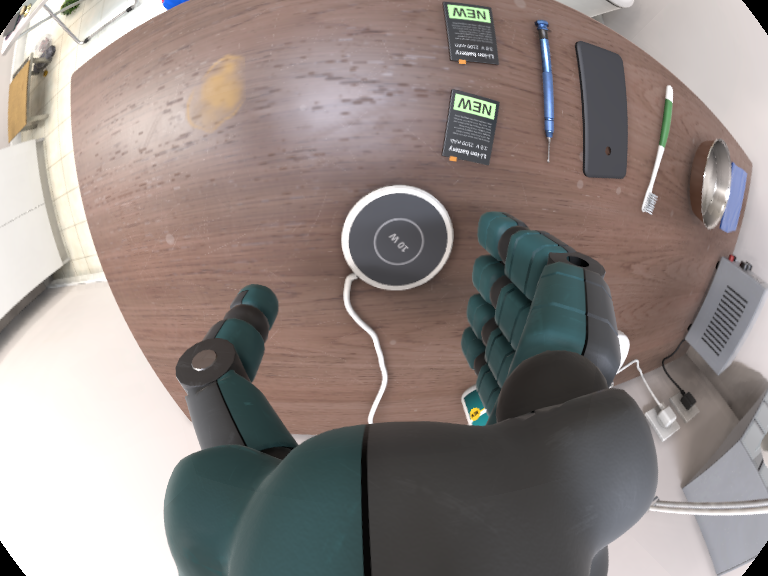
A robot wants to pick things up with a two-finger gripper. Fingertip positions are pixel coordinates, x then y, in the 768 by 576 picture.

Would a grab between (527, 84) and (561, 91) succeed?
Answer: Yes

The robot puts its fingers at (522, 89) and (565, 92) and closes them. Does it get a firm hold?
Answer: Yes

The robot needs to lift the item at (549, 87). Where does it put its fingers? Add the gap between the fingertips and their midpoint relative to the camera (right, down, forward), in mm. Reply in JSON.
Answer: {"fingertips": [[531, 87], [557, 92]], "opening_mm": 31, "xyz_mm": [146, -180, 176]}

